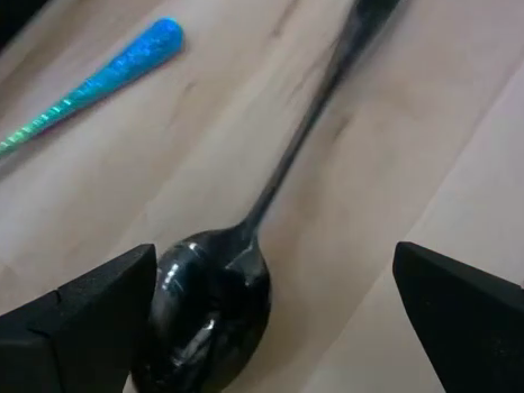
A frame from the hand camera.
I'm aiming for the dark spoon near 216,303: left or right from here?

left

